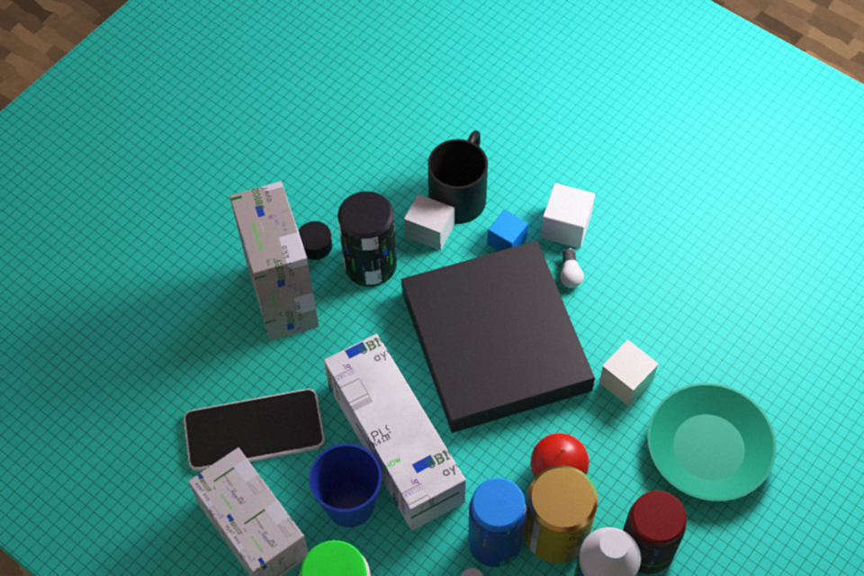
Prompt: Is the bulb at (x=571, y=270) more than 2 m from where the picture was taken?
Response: Nope.

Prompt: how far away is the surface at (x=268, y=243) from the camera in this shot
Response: Approximately 1.52 m.

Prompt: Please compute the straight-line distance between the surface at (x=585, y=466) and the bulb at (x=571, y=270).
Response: Approximately 0.26 m.

